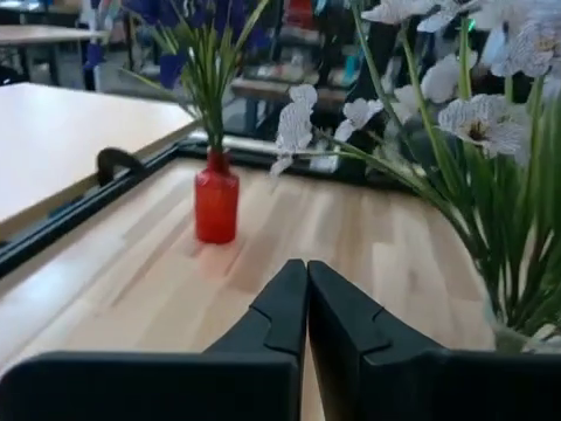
* **depth to point (476, 188) (cm):** 21
* **camera distance difference point (330, 76) vs point (353, 253) (cm):** 139
* **more remote of point (268, 339) and point (242, 294):** point (242, 294)
